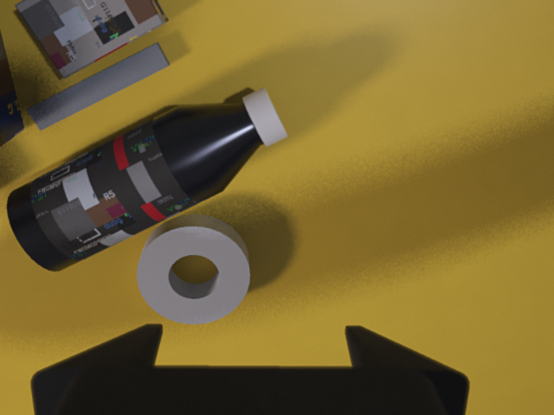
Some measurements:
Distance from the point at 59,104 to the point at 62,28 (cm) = 4.8
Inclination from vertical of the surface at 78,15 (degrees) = 90
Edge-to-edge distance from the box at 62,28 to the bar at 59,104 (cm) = 0.6
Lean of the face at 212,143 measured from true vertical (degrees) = 63
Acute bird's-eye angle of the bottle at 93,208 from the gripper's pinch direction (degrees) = 28
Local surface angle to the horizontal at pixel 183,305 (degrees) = 0
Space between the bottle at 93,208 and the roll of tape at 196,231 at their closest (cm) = 1.2
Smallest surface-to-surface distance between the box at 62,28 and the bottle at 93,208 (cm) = 3.9
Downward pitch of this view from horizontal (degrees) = 67
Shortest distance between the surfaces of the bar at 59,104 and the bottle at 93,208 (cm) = 2.3
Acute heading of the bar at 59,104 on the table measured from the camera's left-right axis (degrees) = 25
